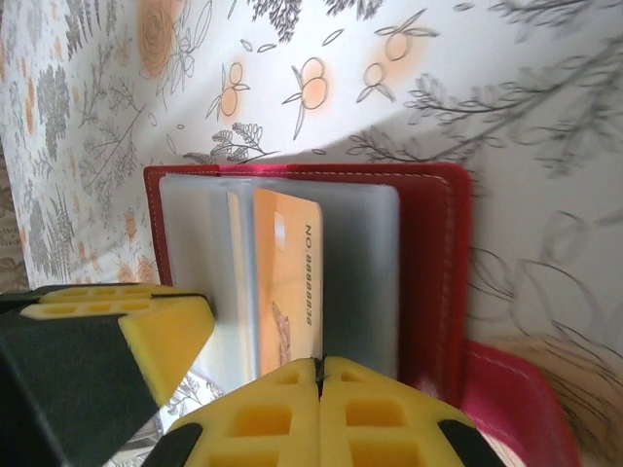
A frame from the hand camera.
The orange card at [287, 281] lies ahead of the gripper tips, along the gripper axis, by 21 mm.
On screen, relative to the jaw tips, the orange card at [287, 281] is higher.
